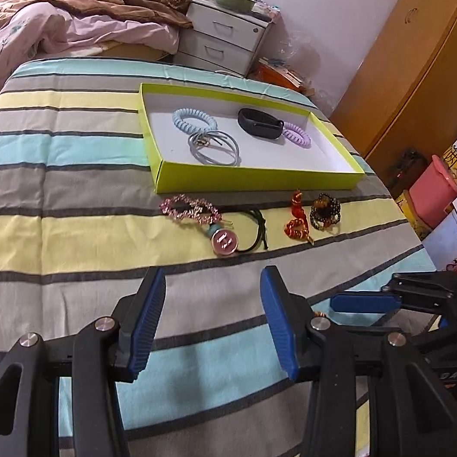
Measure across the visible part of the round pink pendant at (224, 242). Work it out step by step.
Actual span ~ 2.0 cm
Opposite edges: (224, 229), (224, 255)
Span in pixels = 255 - 229 = 26 px
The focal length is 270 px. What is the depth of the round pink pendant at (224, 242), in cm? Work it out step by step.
Depth = focal length * actual span / span in pixels = 270 * 2.0 / 26 = 20.8 cm
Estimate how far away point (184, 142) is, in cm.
28.1
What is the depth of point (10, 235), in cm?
14.5
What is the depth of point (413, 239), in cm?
33.2
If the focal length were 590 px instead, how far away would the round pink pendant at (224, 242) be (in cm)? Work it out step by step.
Depth = focal length * actual span / span in pixels = 590 * 2.0 / 26 = 45.4 cm
